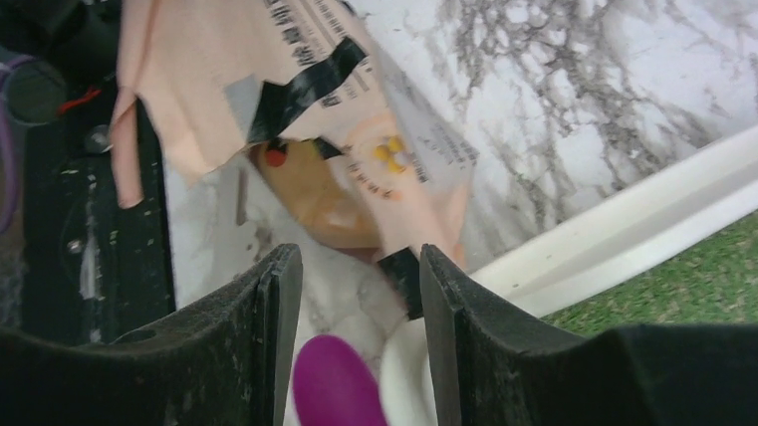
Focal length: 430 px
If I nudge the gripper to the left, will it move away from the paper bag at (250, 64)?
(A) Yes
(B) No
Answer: (B) No
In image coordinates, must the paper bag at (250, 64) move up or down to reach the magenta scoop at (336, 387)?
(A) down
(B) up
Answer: (A) down
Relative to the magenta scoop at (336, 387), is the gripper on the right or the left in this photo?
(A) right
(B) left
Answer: (A) right
